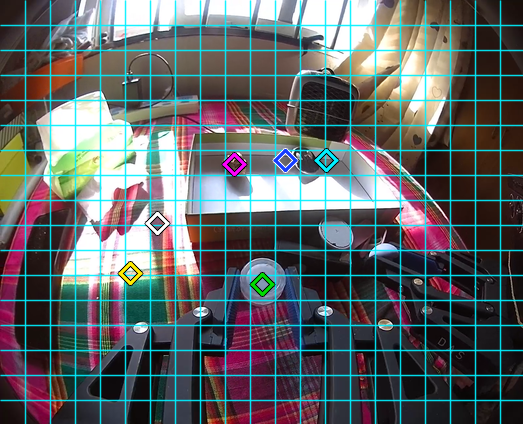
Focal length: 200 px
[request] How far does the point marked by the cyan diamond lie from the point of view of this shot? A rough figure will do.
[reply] roughly 302 millimetres
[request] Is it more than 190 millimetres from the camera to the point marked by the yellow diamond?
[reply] no
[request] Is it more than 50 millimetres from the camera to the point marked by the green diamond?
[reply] yes
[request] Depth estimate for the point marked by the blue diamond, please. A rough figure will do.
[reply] roughly 277 millimetres
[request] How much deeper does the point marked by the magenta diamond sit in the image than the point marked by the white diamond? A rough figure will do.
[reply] roughly 41 millimetres
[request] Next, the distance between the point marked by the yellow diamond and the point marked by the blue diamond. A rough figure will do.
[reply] roughly 238 millimetres
